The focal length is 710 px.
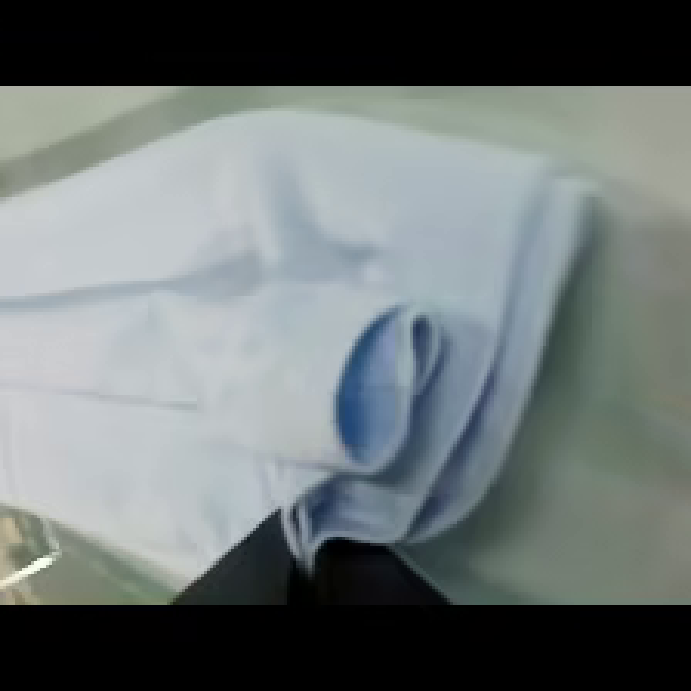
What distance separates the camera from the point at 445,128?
0.509 ft

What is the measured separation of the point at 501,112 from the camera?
144 millimetres

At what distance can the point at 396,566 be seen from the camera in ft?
0.487

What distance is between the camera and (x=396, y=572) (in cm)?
14.5

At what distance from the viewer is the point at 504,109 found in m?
0.143

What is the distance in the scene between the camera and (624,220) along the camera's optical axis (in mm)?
135

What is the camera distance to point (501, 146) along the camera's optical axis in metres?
0.148

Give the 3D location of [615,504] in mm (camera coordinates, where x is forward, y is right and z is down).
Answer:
(162, 72, 28)

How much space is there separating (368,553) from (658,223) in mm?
87

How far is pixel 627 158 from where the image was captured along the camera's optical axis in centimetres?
13.0

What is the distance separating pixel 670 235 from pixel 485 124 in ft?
0.144

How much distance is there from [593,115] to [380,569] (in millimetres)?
97

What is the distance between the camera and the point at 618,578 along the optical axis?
0.168 m

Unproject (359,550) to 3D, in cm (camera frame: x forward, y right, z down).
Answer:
(15.6, 1.3, 3.7)

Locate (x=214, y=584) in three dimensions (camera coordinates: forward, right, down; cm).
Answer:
(13.8, -1.7, 3.9)
